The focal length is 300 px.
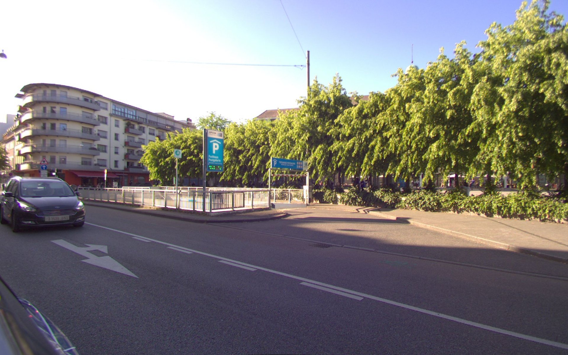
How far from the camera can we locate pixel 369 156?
53.3 feet

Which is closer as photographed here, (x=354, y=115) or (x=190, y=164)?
(x=354, y=115)

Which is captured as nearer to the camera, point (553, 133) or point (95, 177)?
point (553, 133)

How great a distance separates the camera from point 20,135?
56397 mm

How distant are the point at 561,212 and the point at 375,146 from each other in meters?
7.99

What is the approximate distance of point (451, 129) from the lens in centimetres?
1303

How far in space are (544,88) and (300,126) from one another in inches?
484

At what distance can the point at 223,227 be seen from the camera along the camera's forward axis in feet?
36.5

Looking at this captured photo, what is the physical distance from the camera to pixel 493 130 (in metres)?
12.0

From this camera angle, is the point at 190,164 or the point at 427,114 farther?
the point at 190,164

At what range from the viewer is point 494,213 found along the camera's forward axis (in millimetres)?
12217

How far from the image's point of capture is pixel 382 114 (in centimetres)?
1600

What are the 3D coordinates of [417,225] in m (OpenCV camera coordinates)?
(4.99, 1.74, 10.69)

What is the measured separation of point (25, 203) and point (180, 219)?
17.4 feet

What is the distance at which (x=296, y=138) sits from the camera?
65.5ft

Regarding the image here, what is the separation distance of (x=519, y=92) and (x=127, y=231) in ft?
45.8

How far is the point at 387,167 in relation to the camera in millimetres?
16139

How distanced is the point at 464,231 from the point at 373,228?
271cm

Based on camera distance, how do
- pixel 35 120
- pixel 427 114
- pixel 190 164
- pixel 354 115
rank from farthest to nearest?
1. pixel 35 120
2. pixel 190 164
3. pixel 354 115
4. pixel 427 114

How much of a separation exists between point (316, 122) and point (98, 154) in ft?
169

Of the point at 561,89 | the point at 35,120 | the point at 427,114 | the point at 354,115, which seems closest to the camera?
the point at 561,89

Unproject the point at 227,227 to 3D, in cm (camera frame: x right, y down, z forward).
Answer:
(-197, 186, 1111)

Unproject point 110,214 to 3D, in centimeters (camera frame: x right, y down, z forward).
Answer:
(-862, 191, 1503)
